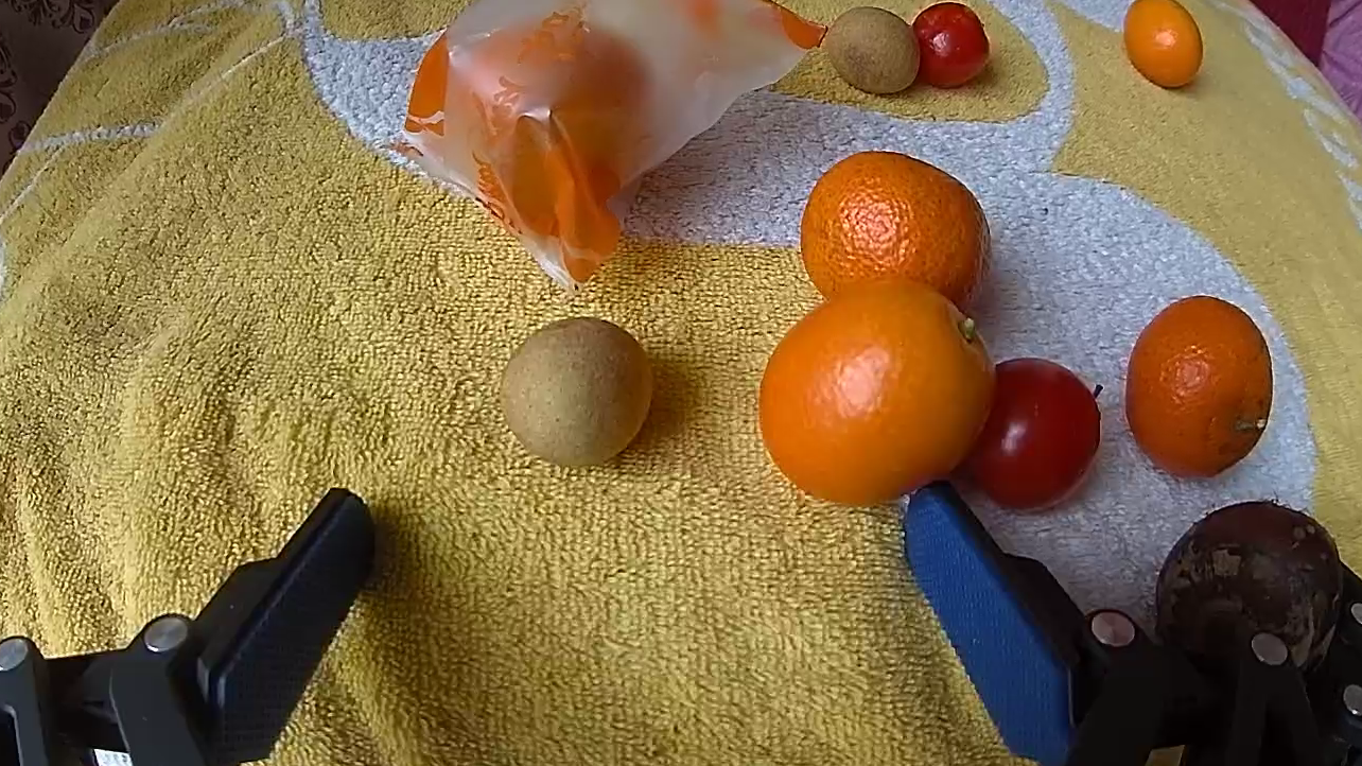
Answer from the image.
Set the gripper width for the brown round fruit at (576, 390): how wide is it (metres)? Format: JSON
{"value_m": 0.026}

Compute the depth of the brown round fruit at (576, 390) in camera coordinates. Answer in metres. Format: JSON
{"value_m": 0.107}

Determine whether the yellow-and-white towel at (221, 266) or the red tomato at (1032, 433) is closer to the camera. Format: JSON
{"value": "red tomato"}

What depth would a depth sensor at the camera report for the small brown fruit at (873, 51) (metres)? Format: JSON
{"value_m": 0.175}

How far from the yellow-and-white towel at (221, 266) is the brown round fruit at (576, 390) (metres)? Format: JSON
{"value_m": 0.115}

